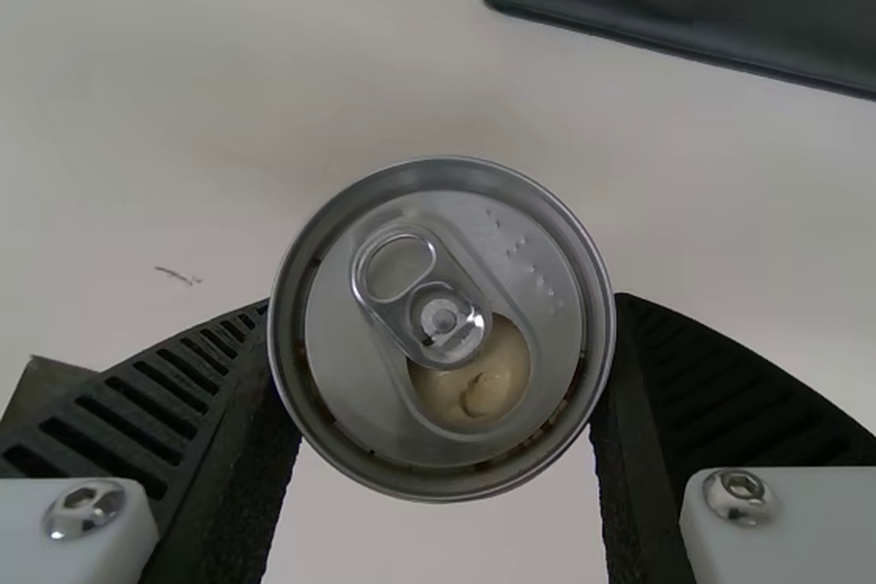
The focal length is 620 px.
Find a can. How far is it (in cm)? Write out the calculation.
Position in the image: (441, 320)
Opposite edges: (269, 329), (613, 329)
Size in the image = 613 - 269 = 344 px
Physical size ≈ 5.4 cm
Depth = focal length × physical size / size in the image = 620 × 5.4 / 344 = 9.7 cm
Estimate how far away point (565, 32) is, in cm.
35.3
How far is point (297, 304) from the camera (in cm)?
9.9
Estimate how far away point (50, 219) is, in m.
0.312
